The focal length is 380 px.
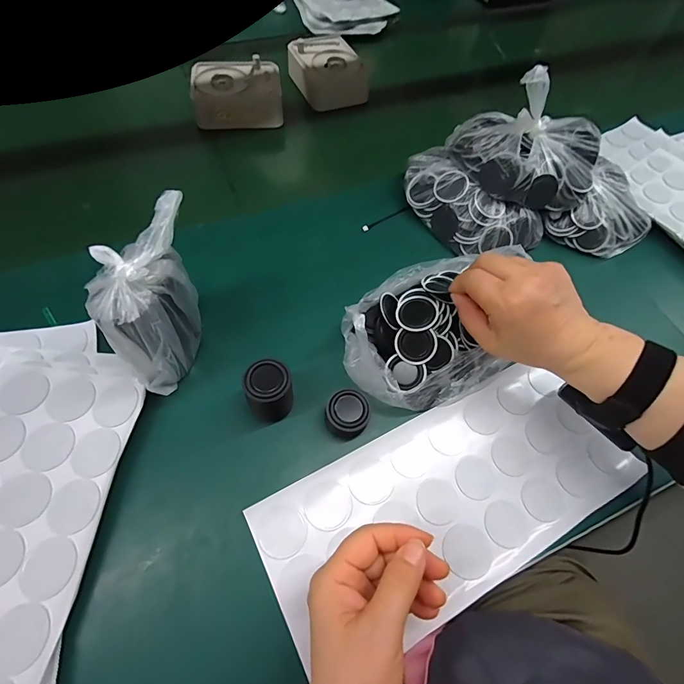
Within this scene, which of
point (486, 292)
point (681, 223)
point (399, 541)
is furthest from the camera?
point (681, 223)

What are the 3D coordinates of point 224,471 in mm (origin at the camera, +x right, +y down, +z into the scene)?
(-100, 110, 326)

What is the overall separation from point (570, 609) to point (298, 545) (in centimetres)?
32.6

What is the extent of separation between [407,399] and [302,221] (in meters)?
0.26

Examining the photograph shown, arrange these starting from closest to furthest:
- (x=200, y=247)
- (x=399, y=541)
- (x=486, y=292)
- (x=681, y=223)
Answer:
1. (x=399, y=541)
2. (x=486, y=292)
3. (x=200, y=247)
4. (x=681, y=223)

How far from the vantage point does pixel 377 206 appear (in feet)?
1.57

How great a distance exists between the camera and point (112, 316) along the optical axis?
10.50 inches

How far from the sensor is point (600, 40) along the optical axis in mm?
1037

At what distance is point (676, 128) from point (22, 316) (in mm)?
1198

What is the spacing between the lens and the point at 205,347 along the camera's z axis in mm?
379

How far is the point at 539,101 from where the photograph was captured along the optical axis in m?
0.38

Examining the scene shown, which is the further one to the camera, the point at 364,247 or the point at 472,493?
the point at 364,247

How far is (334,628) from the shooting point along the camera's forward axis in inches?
8.27

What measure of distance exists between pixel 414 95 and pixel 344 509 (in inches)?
25.69

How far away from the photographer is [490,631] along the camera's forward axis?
14.45 inches

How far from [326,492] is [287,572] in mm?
64

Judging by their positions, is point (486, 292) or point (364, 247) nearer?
point (486, 292)

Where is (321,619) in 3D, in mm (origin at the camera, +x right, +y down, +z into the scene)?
(-12, 156, 216)

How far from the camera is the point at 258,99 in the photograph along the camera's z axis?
530 mm

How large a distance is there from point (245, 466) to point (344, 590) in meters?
0.14

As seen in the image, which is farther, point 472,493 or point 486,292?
point 472,493

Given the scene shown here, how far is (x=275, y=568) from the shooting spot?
0.29 m

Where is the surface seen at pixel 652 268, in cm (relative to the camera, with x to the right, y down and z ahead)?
(37.8, -8.9, 46.5)
